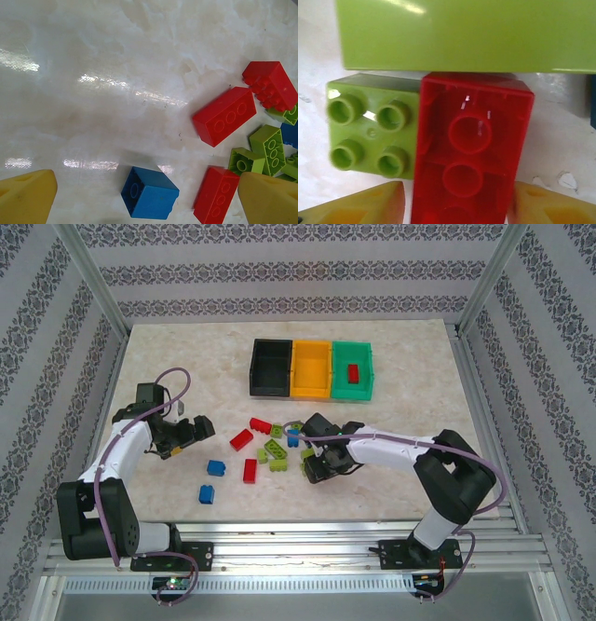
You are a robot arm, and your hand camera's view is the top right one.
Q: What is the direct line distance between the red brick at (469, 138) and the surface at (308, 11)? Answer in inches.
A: Around 3.1in, point to point.
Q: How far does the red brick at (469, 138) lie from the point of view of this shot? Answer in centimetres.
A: Close to 7.5cm.
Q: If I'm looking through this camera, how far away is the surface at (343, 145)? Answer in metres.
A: Looks like 0.077m.
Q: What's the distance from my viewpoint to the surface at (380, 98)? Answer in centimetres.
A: 7.4cm.
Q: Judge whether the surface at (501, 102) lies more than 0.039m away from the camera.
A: Yes
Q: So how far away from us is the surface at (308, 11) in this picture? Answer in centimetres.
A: Around 8.9cm.
